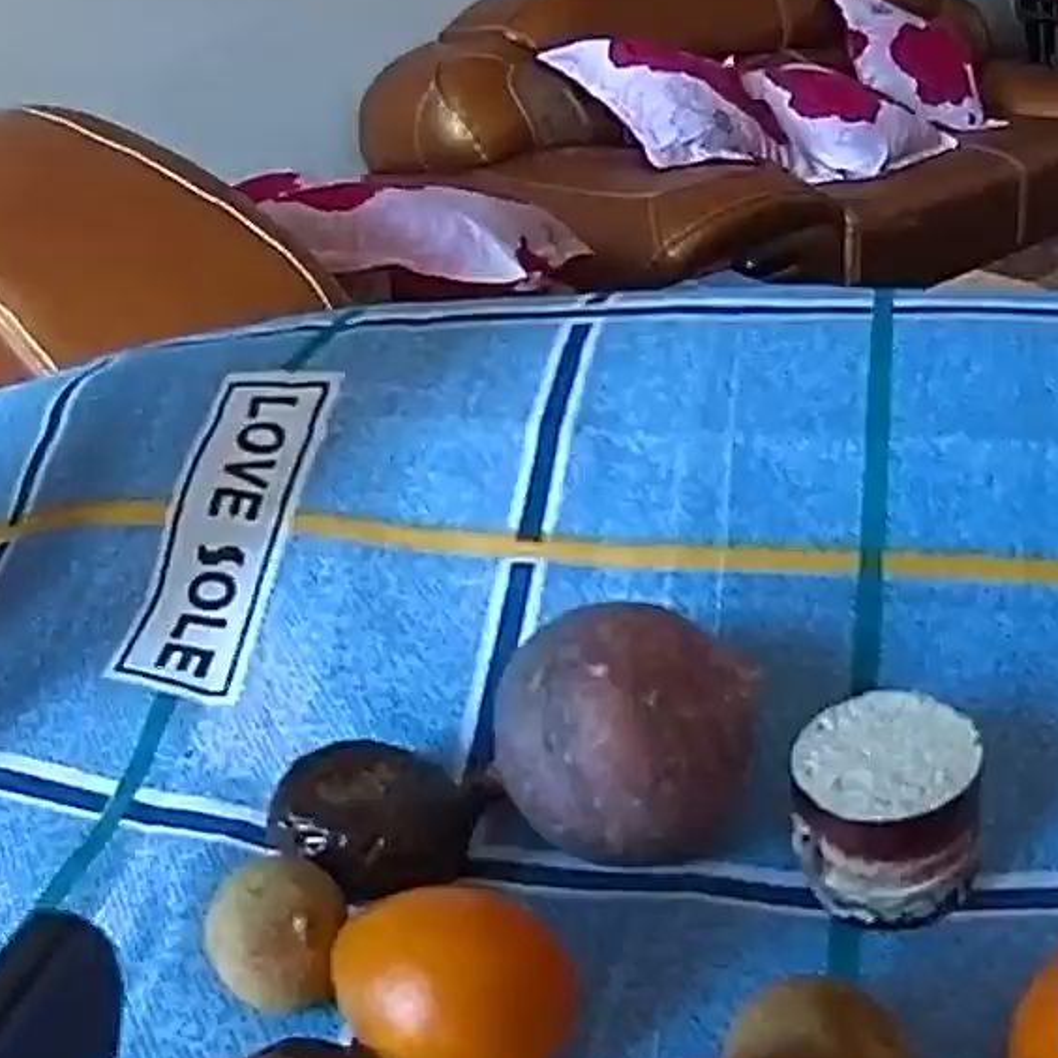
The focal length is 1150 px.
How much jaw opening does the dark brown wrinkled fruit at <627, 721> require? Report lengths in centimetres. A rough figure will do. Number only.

5

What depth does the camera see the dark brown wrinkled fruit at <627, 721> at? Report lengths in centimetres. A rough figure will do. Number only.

20

